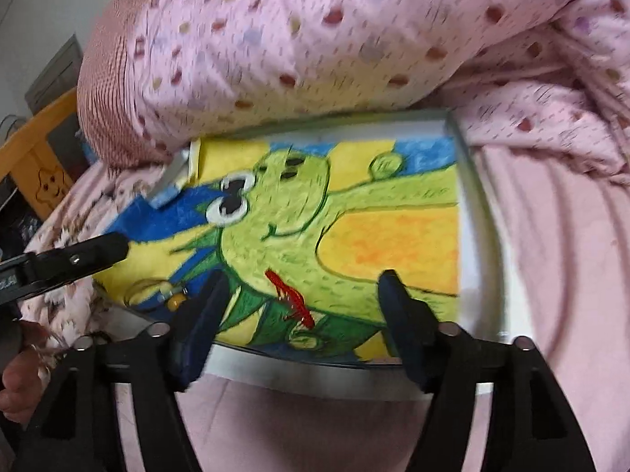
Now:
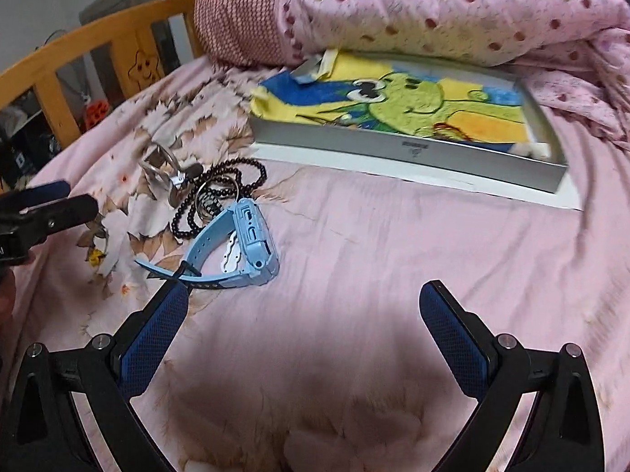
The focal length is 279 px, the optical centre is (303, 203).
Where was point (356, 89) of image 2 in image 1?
[218, 198]
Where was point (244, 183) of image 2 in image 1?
hidden
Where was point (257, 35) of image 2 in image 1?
[125, 139]
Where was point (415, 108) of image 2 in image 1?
[279, 226]
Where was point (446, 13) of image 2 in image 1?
[303, 58]
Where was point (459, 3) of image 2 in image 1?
[319, 33]
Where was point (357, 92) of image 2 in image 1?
[218, 203]
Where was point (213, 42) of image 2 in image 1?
[97, 149]
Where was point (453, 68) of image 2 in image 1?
[352, 123]
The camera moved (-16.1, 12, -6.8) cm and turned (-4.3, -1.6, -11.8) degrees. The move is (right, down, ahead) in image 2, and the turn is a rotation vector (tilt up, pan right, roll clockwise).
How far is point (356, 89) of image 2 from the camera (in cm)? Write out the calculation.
Match in image 1: (218, 198)
Lens distortion: too large to triangulate
Depth ~ 38.0 cm
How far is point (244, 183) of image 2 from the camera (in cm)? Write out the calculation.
Match in image 1: hidden, so can't triangulate
Depth ~ 26.2 cm
